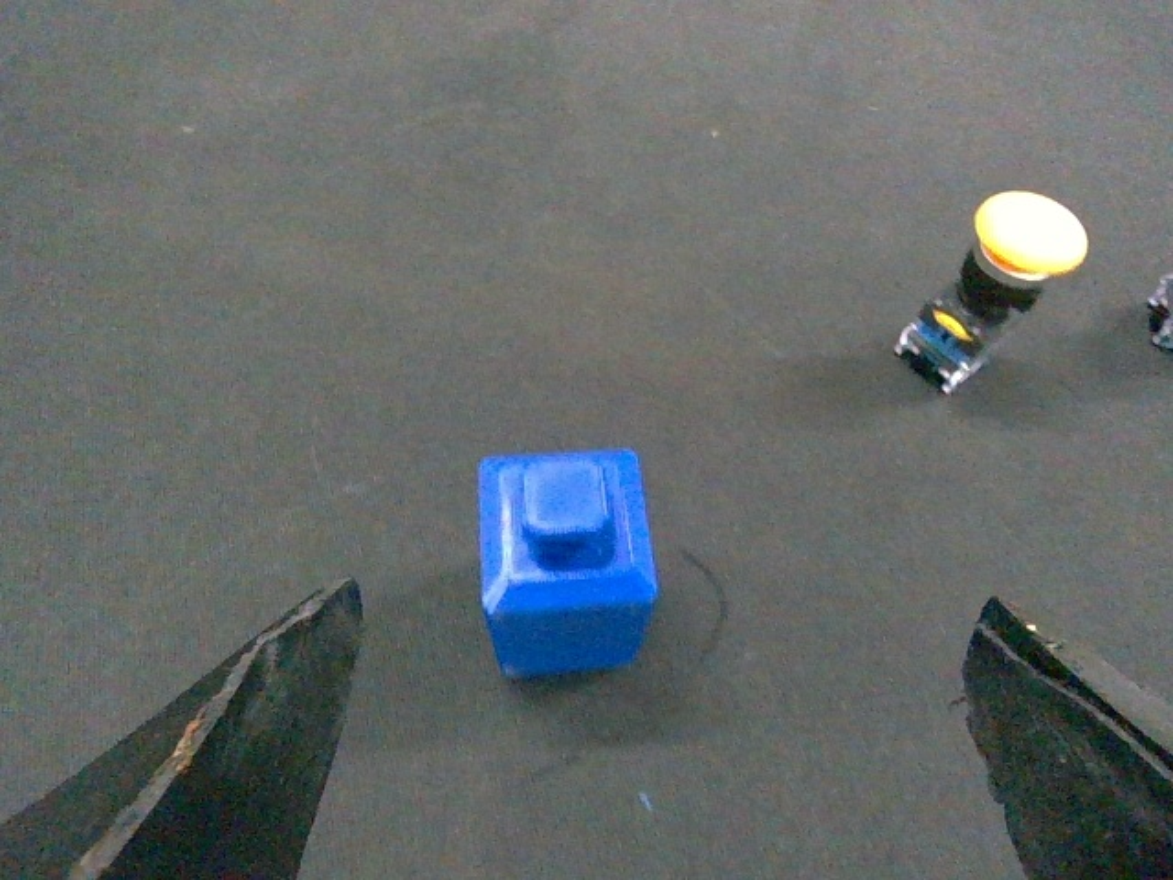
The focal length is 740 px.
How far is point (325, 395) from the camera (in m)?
0.31
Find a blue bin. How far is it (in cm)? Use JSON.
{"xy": [569, 567], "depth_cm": 19.0}
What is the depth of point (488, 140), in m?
0.41
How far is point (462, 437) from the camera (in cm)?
29.8
